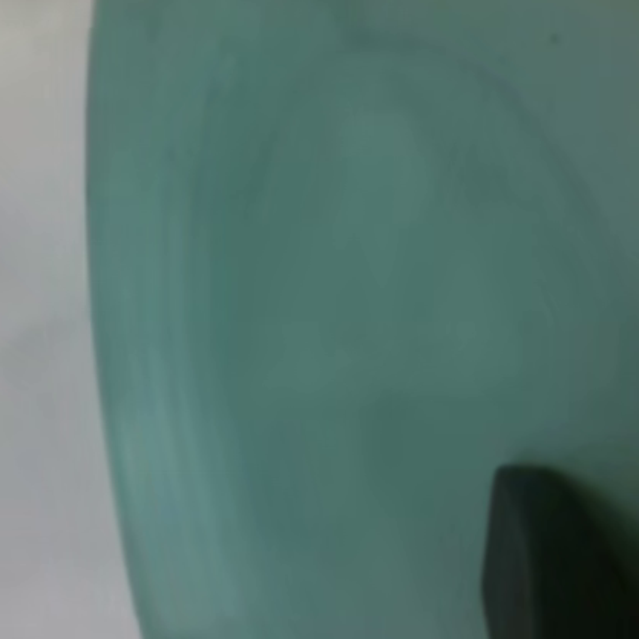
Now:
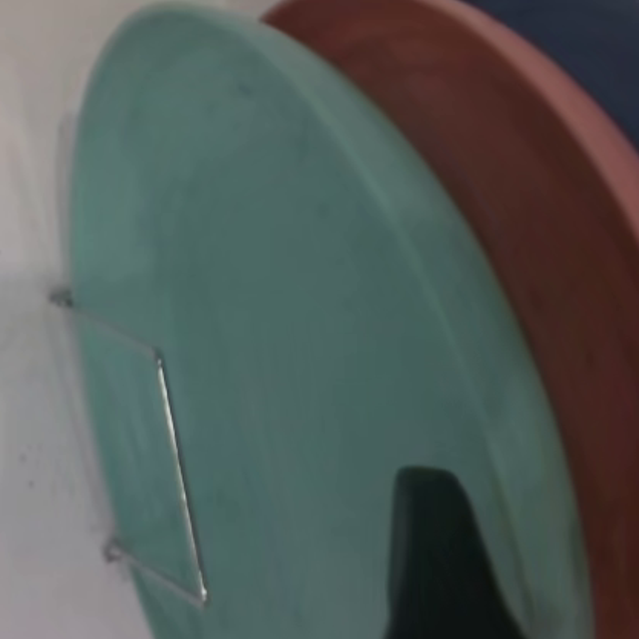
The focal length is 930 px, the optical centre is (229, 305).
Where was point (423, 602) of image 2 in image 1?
on the gripper
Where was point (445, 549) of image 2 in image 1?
on the gripper
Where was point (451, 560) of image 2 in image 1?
on the gripper
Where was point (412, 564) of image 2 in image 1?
on the gripper
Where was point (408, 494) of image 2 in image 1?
on the gripper
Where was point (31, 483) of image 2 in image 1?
out of view
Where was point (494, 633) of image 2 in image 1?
on the gripper
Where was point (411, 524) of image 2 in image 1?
on the gripper
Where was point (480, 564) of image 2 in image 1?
on the gripper
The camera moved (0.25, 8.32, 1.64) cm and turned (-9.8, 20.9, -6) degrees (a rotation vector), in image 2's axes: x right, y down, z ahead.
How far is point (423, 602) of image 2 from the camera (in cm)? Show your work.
Same point in image 1: it moves with the camera, so can't triangulate
Estimated depth ≈ 9.2 cm
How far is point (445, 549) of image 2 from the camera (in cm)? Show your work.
Same point in image 1: it moves with the camera, so can't triangulate
Estimated depth ≈ 10.1 cm
